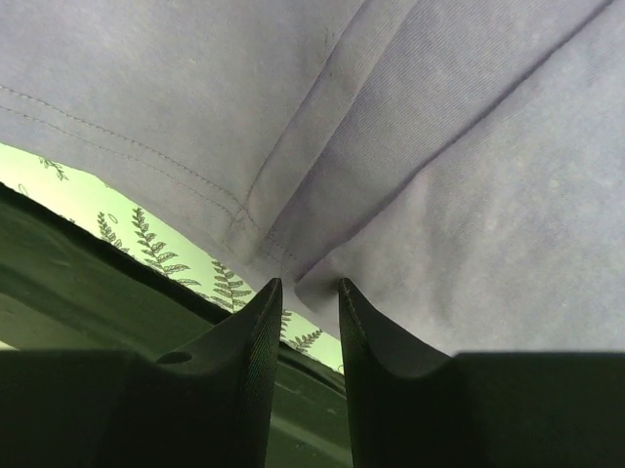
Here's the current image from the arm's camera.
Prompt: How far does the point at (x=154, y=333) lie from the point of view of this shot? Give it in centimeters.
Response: 20.8 centimeters

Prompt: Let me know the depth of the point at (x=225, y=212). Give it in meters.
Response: 0.149 meters

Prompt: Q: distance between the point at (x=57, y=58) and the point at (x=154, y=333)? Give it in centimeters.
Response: 13.8 centimeters

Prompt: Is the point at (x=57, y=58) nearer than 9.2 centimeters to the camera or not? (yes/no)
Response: no

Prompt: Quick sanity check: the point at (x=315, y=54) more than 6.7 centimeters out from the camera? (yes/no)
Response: yes

